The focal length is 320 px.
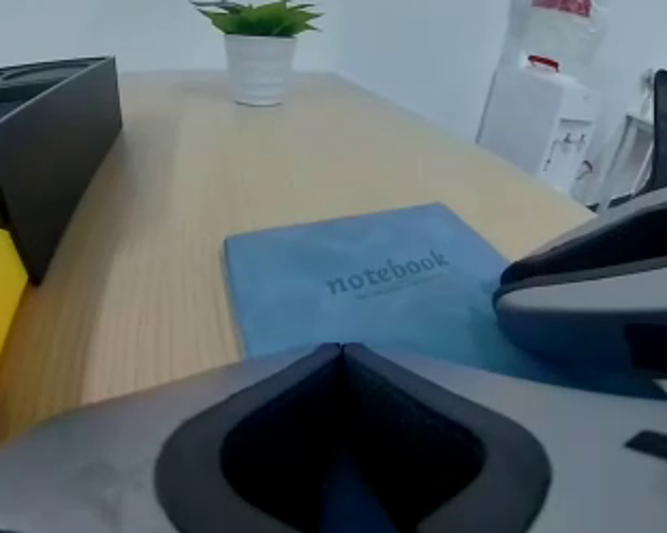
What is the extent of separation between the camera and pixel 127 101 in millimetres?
378

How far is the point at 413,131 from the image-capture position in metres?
0.384

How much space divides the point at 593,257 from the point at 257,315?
0.496 feet

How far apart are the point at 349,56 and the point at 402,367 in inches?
32.85

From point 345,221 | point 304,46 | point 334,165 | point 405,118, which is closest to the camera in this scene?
point 345,221

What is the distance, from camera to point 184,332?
0.132 meters

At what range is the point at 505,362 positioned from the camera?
14.2cm

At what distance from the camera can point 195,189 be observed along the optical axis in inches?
8.61

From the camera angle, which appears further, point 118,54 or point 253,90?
point 118,54

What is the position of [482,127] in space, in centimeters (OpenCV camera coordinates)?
(54.0, -47.9, 101.9)

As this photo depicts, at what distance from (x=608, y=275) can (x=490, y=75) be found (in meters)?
1.117

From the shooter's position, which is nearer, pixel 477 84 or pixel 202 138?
pixel 202 138

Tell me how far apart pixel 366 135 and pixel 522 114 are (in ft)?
2.693

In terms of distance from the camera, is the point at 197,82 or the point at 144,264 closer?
the point at 144,264

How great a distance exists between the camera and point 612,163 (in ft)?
5.472

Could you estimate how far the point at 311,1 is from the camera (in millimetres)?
586

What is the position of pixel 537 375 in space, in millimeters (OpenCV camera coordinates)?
(92, 54, 137)

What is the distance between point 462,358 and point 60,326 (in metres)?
0.176

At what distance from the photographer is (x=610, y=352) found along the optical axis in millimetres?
91

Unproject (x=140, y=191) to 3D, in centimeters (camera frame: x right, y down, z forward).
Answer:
(-13.9, -4.8, 20.7)

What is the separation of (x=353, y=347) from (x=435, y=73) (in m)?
0.978

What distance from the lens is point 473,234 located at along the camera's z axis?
0.624 ft

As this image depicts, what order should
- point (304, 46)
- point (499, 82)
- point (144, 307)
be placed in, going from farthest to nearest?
point (499, 82), point (304, 46), point (144, 307)
